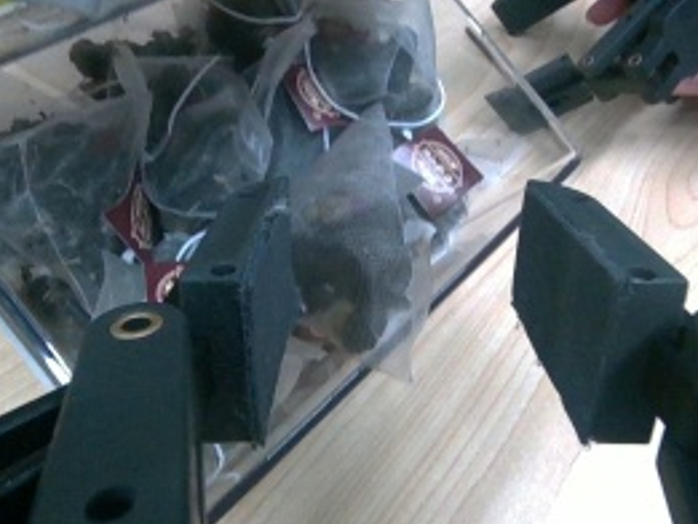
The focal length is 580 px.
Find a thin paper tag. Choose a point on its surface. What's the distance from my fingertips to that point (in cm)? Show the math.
Where the fingertips would meet: at (405, 242), depth ≈ 11.2 cm
Thin paper tag: at (429, 153), depth ≈ 15.7 cm
Ahead = object depth - fingertip depth = 15.7 - 11.2 = 4.5 cm
Right of the fingertips ≈ 1.1 cm
Down from the fingertips ≈ -2.1 cm
Straight-line distance = sqrt(ahead^2 + right^2 + down^2) = sqrt(4.5^2 + 1.1^2 + (-2.1)^2) = 5.1 cm
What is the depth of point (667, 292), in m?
0.073
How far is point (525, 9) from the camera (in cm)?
31.1
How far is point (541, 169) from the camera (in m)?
0.254
